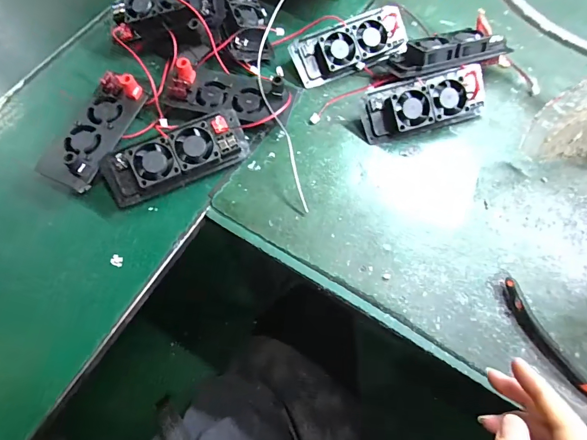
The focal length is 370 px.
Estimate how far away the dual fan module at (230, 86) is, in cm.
40.5
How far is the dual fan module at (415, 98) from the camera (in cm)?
39.8
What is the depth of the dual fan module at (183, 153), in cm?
36.9
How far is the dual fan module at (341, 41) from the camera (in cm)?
43.0
